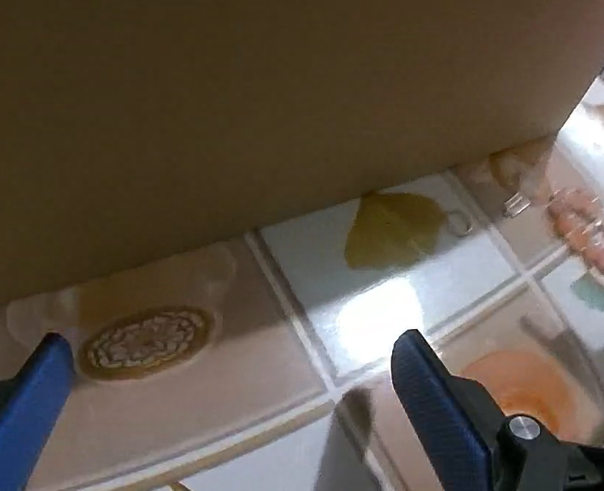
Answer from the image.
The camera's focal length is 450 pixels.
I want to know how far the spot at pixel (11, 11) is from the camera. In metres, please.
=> 0.054 metres
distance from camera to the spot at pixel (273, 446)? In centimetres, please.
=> 11.8 centimetres
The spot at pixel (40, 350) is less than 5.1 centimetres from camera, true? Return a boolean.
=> False
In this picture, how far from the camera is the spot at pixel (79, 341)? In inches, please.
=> 4.7 inches
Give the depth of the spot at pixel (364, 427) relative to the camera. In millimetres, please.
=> 126 millimetres
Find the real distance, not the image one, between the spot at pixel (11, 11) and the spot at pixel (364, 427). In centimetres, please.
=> 13.3 centimetres
